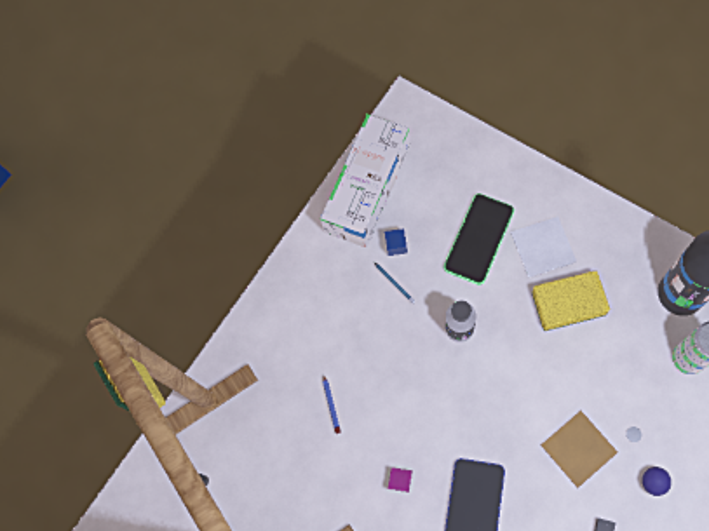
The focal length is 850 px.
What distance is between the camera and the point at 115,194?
222.9cm

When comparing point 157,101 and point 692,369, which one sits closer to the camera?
point 692,369

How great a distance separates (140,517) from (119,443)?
2.482 feet

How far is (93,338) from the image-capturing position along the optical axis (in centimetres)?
90.5

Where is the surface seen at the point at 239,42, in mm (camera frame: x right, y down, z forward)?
(-308, -602, 2341)

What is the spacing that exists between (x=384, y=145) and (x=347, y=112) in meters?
0.883

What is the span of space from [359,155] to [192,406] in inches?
18.66

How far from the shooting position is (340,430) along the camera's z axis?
1.306m

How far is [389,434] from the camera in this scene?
130.4 centimetres

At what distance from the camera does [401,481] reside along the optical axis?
4.124ft

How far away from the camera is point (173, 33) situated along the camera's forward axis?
7.769 ft

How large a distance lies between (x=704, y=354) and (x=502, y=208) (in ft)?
1.324

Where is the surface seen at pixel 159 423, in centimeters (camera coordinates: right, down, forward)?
(-19.4, 15.9, 87.0)

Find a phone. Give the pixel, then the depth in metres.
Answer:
[472,516], 1.245 metres

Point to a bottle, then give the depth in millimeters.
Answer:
(460,321), 1246 millimeters

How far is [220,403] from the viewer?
1334 mm

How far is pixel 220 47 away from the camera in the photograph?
7.680 feet

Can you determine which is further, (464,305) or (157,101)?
(157,101)
